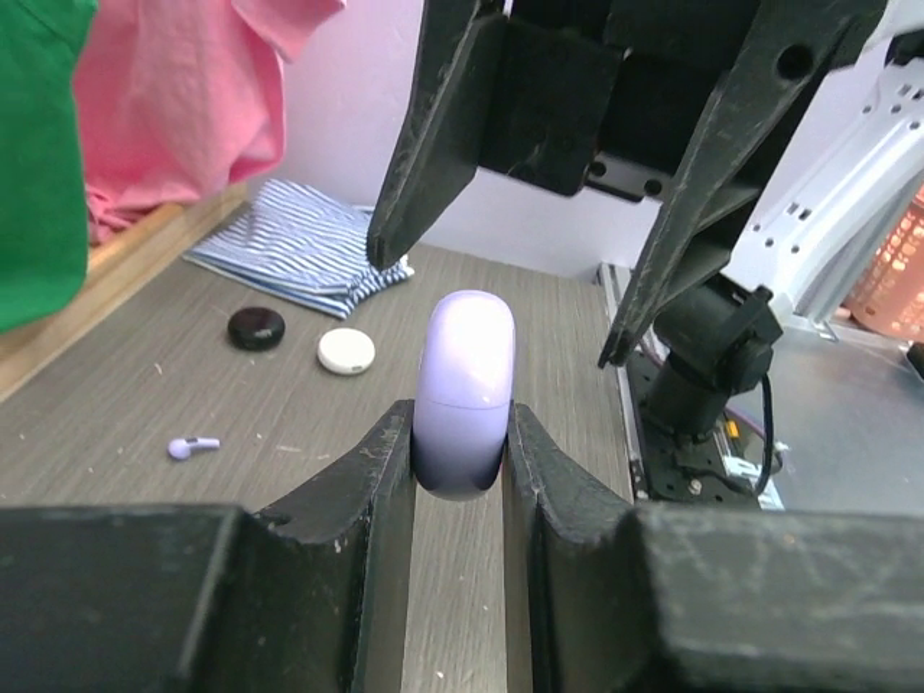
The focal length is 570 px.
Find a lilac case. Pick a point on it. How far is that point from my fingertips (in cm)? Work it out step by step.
Where the fingertips would meet: at (453, 413), depth ≈ 14.9 cm
Lilac case: at (469, 350), depth ≈ 11.8 cm
Ahead = object depth − fingertip depth = 11.8 − 14.9 = -3.1 cm
Right of the fingertips ≈ 0.4 cm
Down from the fingertips ≈ -1.7 cm
Total distance = √(ahead² + right² + down²) = √((-3.1)² + 0.4² + (-1.7)²) = 3.6 cm
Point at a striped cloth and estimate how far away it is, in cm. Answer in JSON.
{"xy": [296, 249], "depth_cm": 61.2}
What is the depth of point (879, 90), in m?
0.404
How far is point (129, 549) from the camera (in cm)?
3.3
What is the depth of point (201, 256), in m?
0.585
